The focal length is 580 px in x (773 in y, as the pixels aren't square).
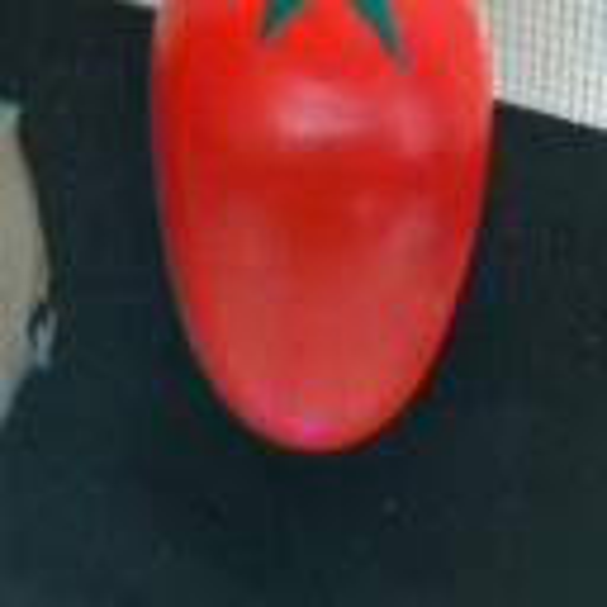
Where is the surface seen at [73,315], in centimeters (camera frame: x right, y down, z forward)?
(-4.8, 0.1, 12.1)

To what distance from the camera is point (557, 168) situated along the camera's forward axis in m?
0.108

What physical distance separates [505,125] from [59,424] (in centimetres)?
10.5

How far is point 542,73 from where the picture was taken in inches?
4.20

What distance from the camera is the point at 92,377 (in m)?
0.127

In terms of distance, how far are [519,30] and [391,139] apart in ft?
0.154

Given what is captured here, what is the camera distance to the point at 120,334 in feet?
0.404

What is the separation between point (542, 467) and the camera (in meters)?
0.134

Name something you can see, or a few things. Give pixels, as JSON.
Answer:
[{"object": "tomato", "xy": [320, 215]}]

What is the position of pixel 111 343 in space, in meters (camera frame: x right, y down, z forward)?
(-0.041, 0.006, 0.124)

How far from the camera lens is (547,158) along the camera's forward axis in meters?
0.108

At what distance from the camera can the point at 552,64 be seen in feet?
0.348

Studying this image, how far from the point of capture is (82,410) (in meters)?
0.130

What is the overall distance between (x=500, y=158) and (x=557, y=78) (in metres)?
0.015

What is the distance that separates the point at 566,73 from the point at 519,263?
2.7cm
